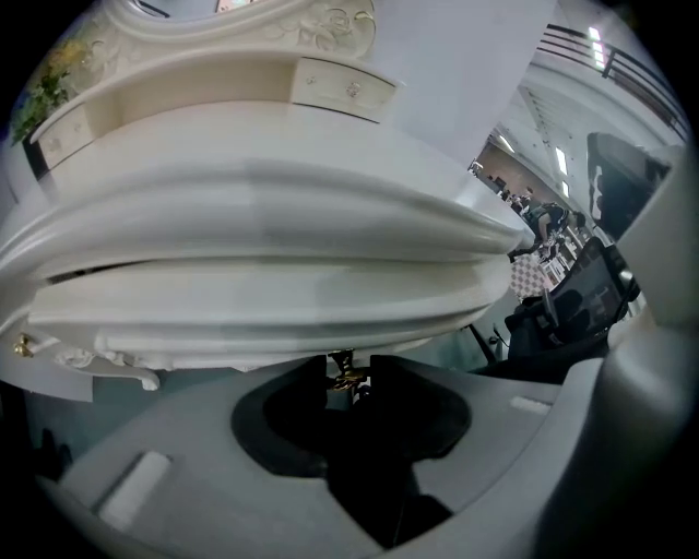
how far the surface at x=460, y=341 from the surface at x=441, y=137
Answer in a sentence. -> The 3D distance between the surface at x=460, y=341 and the surface at x=441, y=137 comes to 119.9 centimetres.
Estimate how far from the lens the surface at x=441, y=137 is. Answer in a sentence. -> The depth of the surface at x=441, y=137 is 43.5 centimetres.
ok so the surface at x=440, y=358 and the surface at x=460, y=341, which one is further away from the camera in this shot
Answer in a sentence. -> In terms of distance to the camera, between the surface at x=440, y=358 and the surface at x=460, y=341 the larger belongs to the surface at x=460, y=341.
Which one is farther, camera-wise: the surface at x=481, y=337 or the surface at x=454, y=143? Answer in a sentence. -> Of the surface at x=481, y=337 and the surface at x=454, y=143, the more remote from the camera is the surface at x=481, y=337.
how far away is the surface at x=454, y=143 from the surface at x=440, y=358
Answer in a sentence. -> The surface at x=440, y=358 and the surface at x=454, y=143 sit about 109.1 centimetres from each other.
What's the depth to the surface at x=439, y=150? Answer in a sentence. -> The z-distance from the camera to the surface at x=439, y=150 is 48.1 centimetres.
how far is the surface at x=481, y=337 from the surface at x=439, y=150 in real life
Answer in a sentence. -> The segment joining the surface at x=439, y=150 and the surface at x=481, y=337 has a length of 124.8 centimetres.
